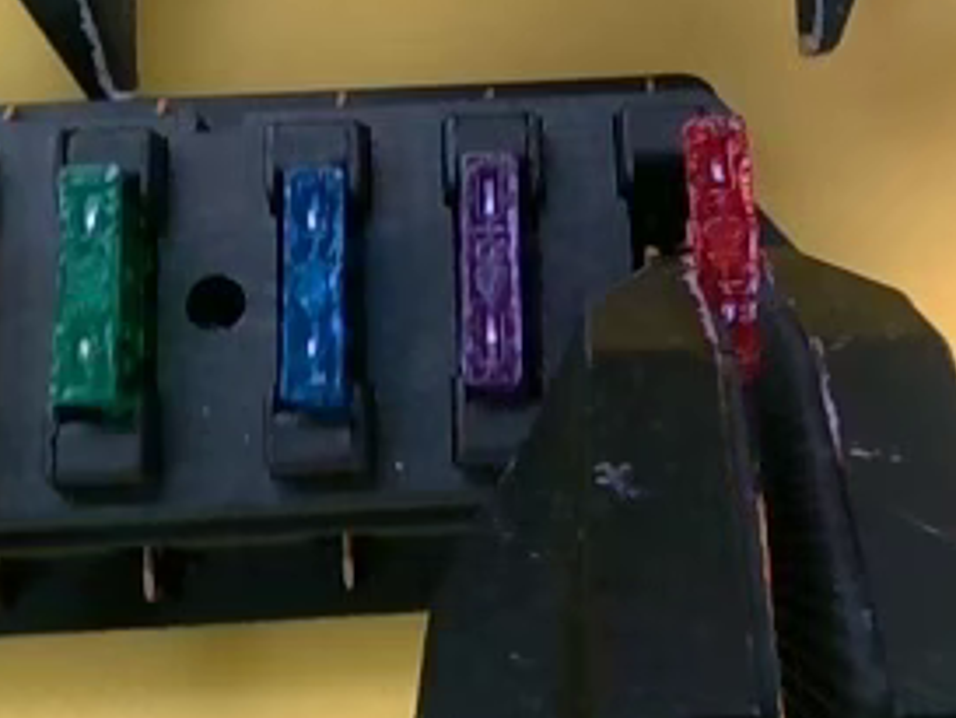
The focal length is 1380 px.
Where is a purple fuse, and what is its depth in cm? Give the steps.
Location: (492, 306)
Edges: (492, 152), (492, 394)
Apparent size = 394 − 152 = 242 px
Actual size ≈ 2.0 cm
Distance = focal length × actual size / apparent size = 1380 × 2.0 / 242 = 11.4 cm
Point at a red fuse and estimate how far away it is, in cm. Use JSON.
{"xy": [719, 162], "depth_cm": 10.4}
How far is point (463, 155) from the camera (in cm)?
11.5
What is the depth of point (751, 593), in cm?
6.2
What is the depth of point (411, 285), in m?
0.114
